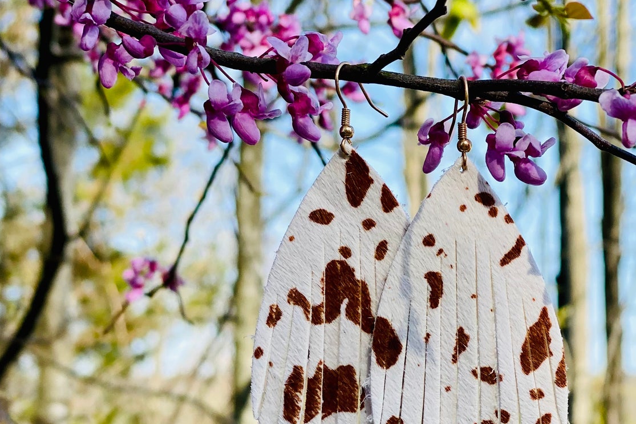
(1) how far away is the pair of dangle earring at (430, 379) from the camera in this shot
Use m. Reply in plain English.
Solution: Relative to the camera, the pair of dangle earring at (430, 379) sits at a depth of 0.206 meters.
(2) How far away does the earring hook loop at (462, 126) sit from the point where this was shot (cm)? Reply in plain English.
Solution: The range from the camera to the earring hook loop at (462, 126) is 20.5 centimeters.
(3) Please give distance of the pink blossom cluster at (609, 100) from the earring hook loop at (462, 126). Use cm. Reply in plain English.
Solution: The pink blossom cluster at (609, 100) and the earring hook loop at (462, 126) sit about 3.1 centimeters from each other.
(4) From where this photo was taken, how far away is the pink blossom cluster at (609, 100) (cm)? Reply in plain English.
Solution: From the viewpoint of this photo, the pink blossom cluster at (609, 100) is 18.2 centimeters away.
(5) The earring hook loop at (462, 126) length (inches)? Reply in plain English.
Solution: Measured along its longest side, the earring hook loop at (462, 126) is about 0.7 inches.
